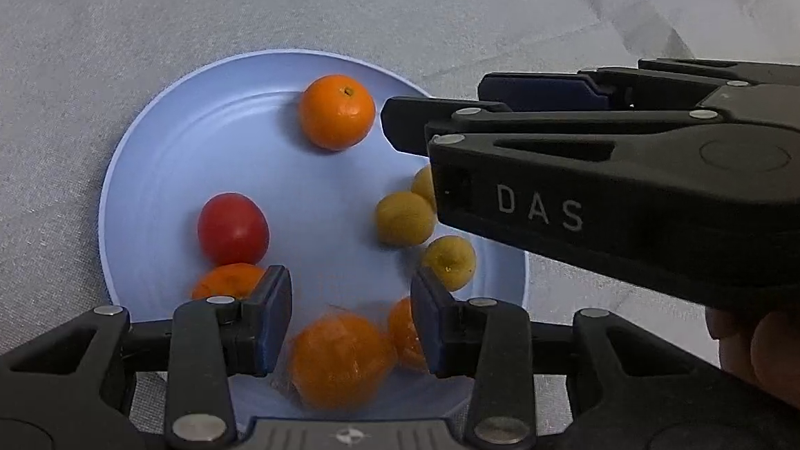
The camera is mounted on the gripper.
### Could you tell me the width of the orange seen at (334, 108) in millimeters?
Roughly 40 millimeters.

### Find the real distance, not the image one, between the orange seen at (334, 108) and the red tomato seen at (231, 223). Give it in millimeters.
approx 84 millimeters

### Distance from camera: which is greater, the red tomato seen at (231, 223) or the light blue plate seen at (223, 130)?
The light blue plate is further away.

